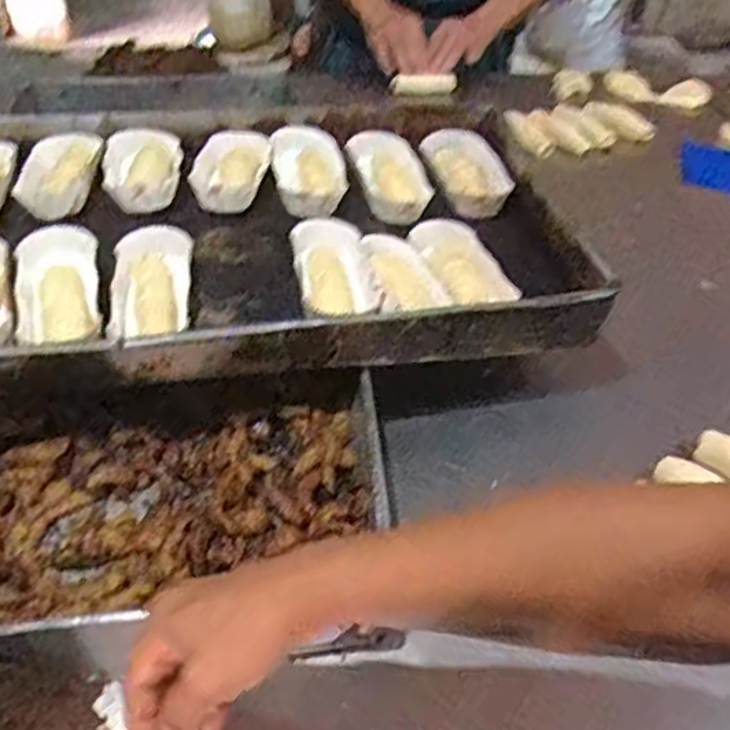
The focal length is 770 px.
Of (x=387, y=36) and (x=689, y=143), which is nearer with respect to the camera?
(x=689, y=143)

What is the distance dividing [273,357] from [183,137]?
37.3cm

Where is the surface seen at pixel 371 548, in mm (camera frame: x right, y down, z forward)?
(3, 88, 371)

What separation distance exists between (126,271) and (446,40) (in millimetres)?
828

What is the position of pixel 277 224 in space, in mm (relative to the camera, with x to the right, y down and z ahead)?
(-86, -138, 757)

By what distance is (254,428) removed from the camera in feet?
2.129

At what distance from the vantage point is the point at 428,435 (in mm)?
660

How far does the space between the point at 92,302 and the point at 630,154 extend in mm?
743

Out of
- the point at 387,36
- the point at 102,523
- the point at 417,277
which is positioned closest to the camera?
the point at 102,523

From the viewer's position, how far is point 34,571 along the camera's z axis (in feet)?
1.748

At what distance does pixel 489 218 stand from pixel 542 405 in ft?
0.689

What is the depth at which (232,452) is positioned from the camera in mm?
622

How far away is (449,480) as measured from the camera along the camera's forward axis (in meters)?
0.651

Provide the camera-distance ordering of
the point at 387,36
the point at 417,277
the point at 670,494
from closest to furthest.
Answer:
1. the point at 670,494
2. the point at 417,277
3. the point at 387,36

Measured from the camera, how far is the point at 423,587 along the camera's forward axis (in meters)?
0.365

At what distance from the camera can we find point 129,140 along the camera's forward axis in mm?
835

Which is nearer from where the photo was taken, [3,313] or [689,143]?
[3,313]

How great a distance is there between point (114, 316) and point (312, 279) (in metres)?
0.185

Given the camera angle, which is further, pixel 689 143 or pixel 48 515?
pixel 689 143

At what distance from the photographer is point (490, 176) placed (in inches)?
32.47

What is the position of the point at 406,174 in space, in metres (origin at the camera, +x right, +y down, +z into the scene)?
(0.046, -0.209, 0.846)

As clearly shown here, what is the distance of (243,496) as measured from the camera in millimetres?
588

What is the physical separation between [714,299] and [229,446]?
1.795 feet
